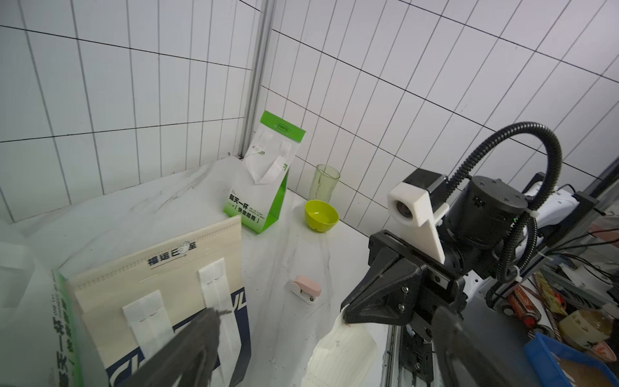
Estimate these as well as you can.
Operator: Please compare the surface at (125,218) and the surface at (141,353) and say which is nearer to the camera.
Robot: surface at (141,353)
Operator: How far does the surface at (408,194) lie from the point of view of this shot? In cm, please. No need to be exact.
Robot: 19
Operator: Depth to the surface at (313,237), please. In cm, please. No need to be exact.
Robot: 64
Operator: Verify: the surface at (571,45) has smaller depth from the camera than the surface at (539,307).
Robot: yes
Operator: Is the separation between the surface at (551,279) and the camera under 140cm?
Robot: yes
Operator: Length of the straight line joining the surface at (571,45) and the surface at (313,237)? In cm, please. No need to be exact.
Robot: 73
